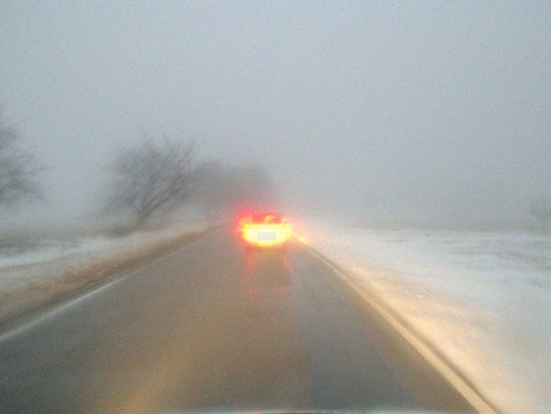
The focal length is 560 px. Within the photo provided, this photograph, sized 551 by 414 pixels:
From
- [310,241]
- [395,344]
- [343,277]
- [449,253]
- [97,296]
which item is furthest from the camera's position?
[310,241]

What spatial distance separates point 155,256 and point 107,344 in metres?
12.6

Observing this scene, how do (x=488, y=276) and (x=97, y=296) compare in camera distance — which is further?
(x=488, y=276)

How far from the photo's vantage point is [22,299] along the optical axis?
976cm

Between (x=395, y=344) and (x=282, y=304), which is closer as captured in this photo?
(x=395, y=344)

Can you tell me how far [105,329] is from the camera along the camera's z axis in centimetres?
717

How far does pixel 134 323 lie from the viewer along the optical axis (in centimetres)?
759

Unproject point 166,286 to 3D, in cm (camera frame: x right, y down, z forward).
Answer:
(-215, 150, 1113)

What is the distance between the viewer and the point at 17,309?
893cm

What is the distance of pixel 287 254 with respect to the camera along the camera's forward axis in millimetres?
20783

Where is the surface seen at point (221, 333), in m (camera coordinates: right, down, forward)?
(-0.67, 1.50, 6.98)

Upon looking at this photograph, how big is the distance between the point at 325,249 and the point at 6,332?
1445 centimetres

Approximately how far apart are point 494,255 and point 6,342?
63.2 feet

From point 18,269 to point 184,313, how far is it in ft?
29.5

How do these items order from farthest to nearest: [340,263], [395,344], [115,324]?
1. [340,263]
2. [115,324]
3. [395,344]

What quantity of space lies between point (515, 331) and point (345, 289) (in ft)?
12.2

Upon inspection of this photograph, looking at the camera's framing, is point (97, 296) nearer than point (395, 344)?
No

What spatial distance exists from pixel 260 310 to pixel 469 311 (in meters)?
3.27

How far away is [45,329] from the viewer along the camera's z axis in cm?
709

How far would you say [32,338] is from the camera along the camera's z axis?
22.1 ft

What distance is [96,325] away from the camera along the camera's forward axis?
292 inches

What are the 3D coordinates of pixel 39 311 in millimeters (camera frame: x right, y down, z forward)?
(-3716, 1559, 8938)

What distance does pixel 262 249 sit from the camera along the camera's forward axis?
68.5 ft
